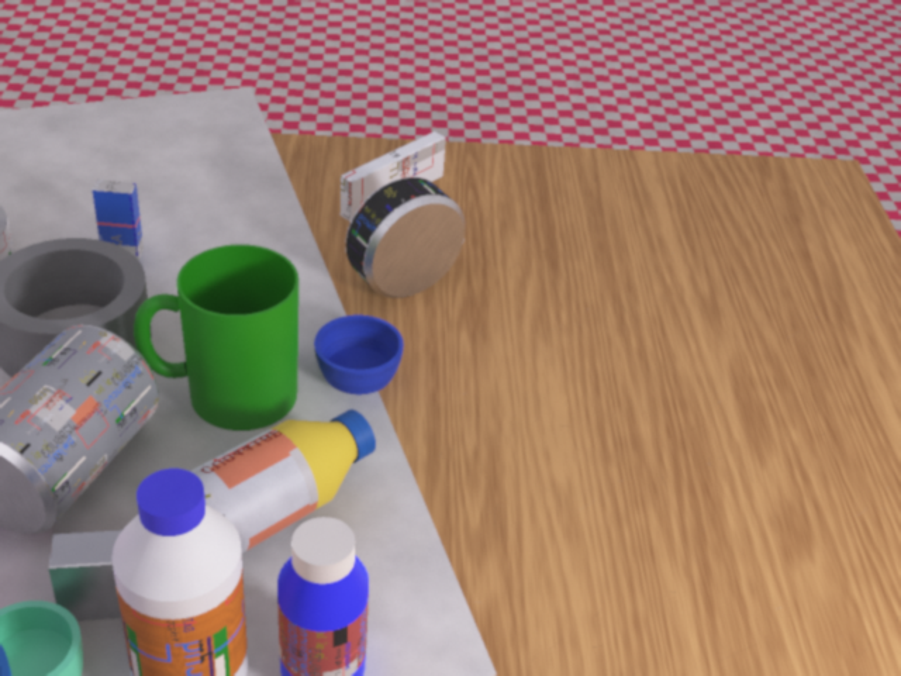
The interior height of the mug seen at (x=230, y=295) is 3 in.
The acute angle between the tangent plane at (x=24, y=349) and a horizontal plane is 90 deg.
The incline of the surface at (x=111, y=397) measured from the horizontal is 54 deg.
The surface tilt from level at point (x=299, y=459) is 31 deg.
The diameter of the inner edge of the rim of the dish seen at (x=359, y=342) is 2 in.
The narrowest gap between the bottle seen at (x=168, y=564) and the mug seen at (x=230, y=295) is 6 in.
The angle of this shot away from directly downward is 50 deg.
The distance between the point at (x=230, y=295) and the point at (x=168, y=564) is 10 in.
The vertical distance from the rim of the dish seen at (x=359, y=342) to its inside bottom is 1 in.
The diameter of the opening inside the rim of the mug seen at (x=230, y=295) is 3 in.
